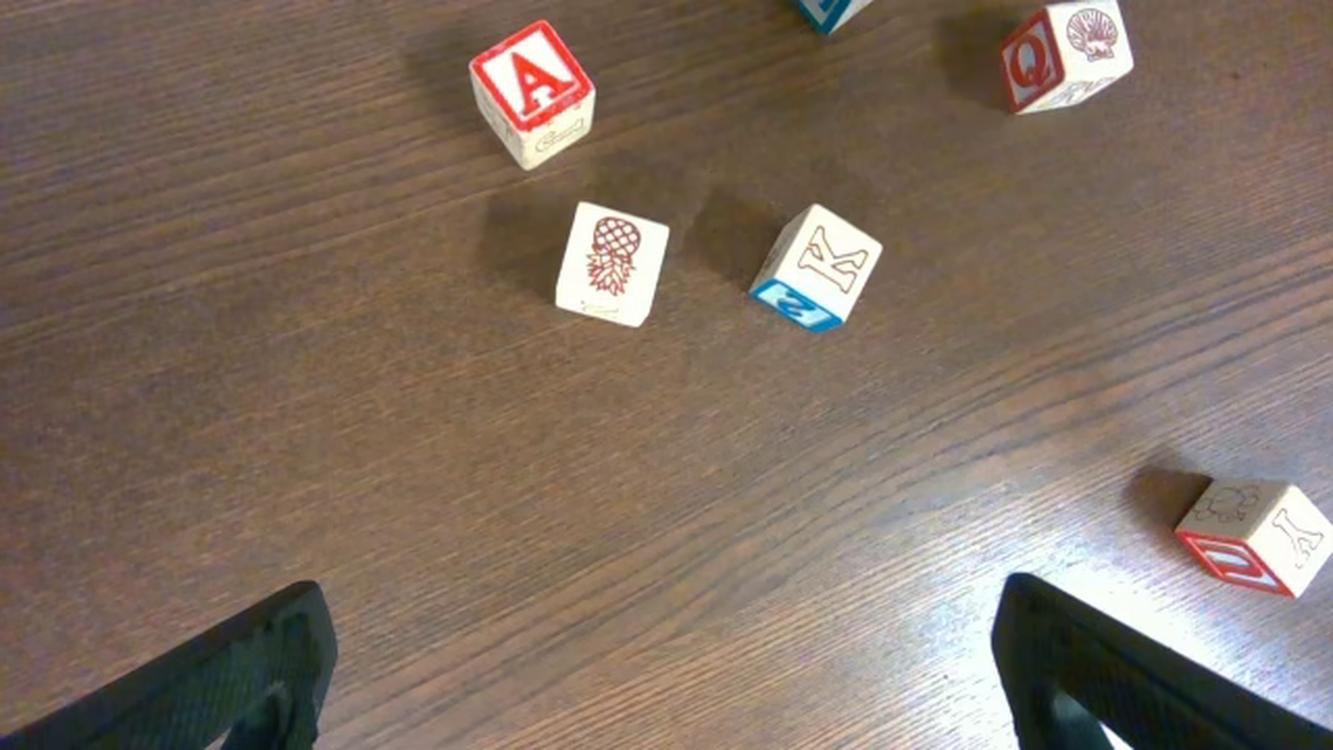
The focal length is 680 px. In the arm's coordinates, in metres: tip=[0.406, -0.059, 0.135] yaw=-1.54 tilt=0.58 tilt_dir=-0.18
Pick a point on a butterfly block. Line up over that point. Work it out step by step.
Butterfly block: at (534, 90)
Going straight down, the gripper lands at: (610, 517)
Error right in the image: about -0.028 m
Error up in the image: about 0.139 m
Image right, in the arm's axes = (cos(yaw), sin(yaw)) = (cos(-1.54), sin(-1.54)) = (0.031, -1.000)
Image up, in the arm's axes = (-sin(yaw), cos(yaw)) = (1.000, 0.031)
Move = error right * image right + error up * image up = -0.028 * (0.031, -1.000) + 0.139 * (1.000, 0.031) = (0.138, 0.032) m
Goal = tip + move = (0.406, -0.059) + (0.138, 0.032) = (0.544, -0.027) m
Length of the move = sqrt(0.138^2 + 0.032^2) = 0.142 m
Lined up to begin with (within 0.02 m)? 0.142 >= 0.02, so no
